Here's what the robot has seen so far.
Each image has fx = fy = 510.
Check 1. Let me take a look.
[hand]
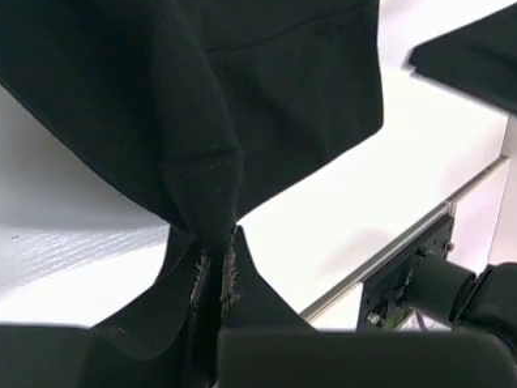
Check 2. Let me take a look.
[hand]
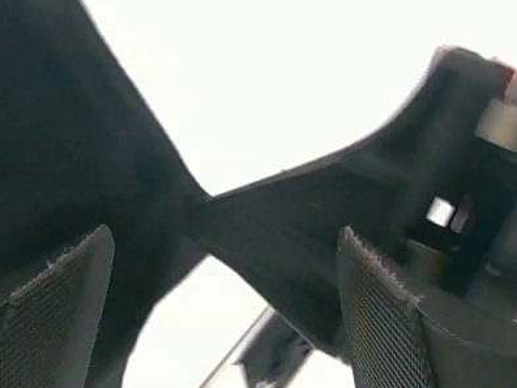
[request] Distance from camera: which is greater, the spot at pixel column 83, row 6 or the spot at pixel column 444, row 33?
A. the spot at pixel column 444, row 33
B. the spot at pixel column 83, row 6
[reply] A
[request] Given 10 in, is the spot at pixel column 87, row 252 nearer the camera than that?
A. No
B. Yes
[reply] B
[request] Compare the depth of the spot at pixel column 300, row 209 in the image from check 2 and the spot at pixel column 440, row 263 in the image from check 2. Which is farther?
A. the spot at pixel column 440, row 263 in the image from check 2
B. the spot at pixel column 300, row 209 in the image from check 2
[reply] B
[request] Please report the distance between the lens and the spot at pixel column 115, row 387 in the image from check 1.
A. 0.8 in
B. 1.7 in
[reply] B
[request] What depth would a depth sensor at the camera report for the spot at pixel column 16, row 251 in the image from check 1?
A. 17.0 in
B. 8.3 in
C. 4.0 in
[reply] B
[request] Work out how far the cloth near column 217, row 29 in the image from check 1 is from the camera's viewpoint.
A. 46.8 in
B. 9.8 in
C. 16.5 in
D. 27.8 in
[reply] B
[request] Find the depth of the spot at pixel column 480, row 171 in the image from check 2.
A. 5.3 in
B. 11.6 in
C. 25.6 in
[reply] A
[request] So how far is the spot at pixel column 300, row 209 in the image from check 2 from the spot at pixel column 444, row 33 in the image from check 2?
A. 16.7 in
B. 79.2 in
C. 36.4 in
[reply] A
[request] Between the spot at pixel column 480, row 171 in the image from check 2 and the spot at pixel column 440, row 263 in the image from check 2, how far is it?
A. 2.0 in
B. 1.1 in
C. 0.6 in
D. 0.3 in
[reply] B
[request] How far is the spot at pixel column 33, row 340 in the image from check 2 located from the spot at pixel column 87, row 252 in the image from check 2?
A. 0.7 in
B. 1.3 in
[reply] B
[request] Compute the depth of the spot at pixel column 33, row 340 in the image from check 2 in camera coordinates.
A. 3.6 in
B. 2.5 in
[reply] A
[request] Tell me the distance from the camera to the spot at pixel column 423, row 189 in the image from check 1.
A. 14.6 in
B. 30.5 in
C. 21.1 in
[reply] C
